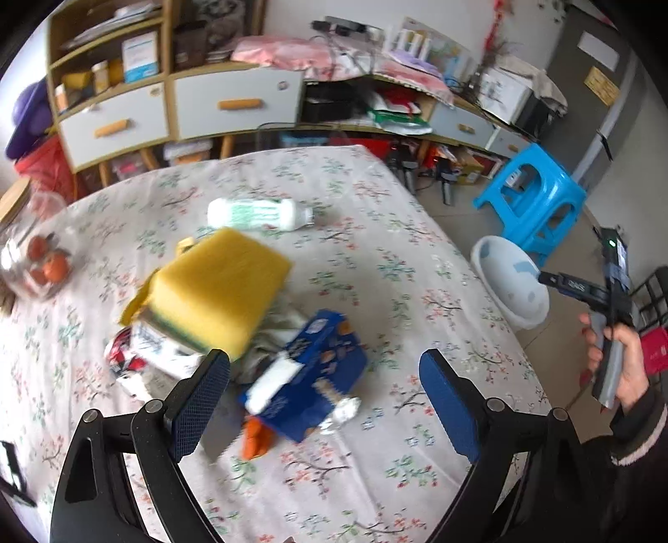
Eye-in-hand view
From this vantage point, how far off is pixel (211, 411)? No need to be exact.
0.08m
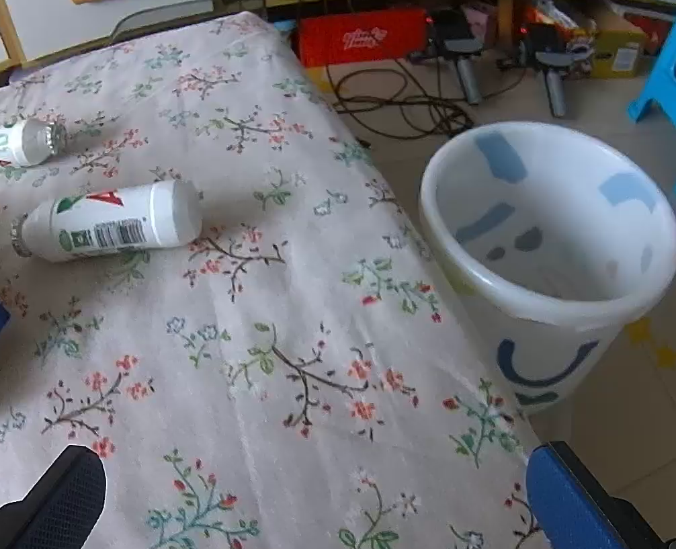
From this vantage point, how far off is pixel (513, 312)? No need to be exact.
0.25m
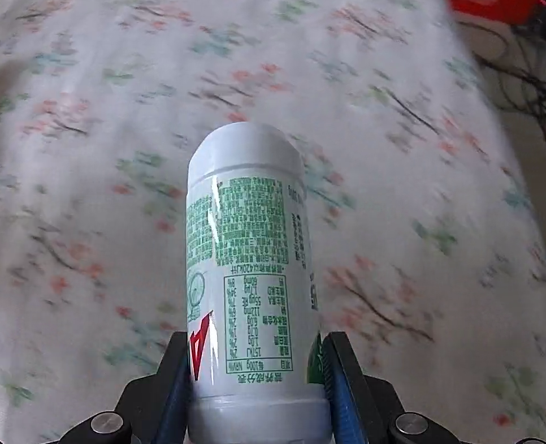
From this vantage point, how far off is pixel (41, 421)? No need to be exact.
0.14m
